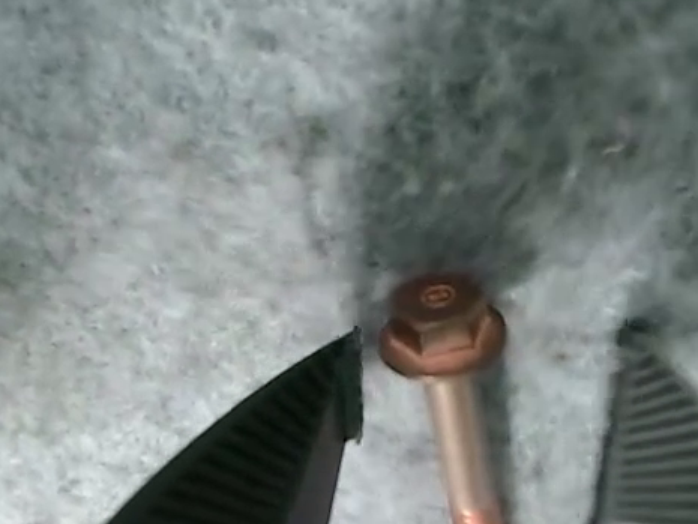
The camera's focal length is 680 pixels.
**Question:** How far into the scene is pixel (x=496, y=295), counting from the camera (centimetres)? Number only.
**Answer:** 11.3

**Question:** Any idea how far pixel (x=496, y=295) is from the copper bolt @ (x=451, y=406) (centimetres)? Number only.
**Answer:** 2.0

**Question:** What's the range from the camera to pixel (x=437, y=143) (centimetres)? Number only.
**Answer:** 10.2

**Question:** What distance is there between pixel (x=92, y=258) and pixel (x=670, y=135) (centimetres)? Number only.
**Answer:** 9.5

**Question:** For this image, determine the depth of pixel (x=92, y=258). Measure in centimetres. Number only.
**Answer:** 11.9

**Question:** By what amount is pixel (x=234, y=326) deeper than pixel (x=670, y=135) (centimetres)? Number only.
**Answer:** 2.5

